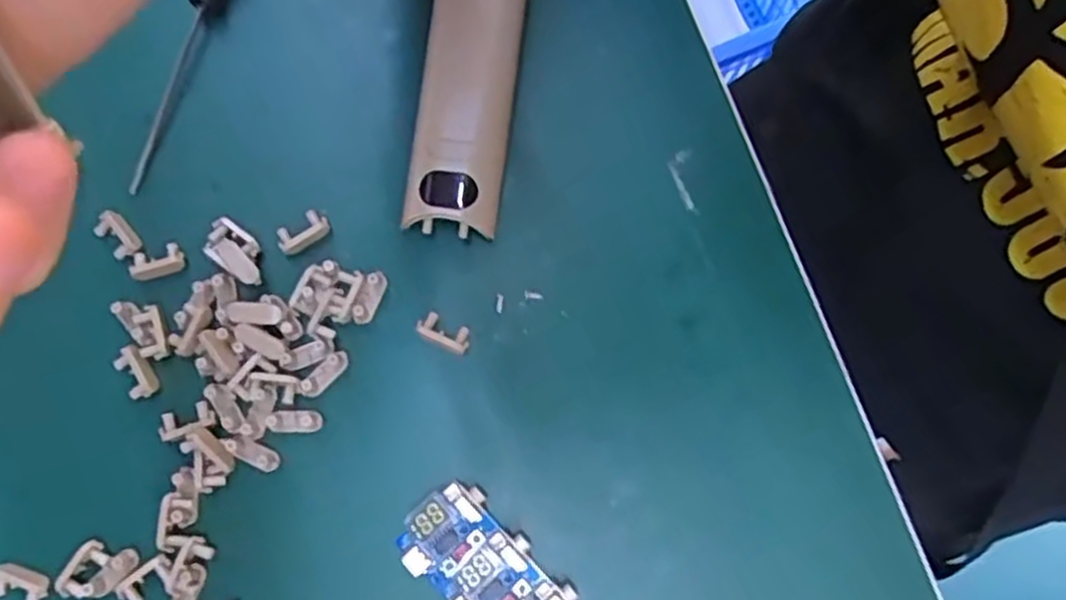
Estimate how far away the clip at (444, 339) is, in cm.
27.1
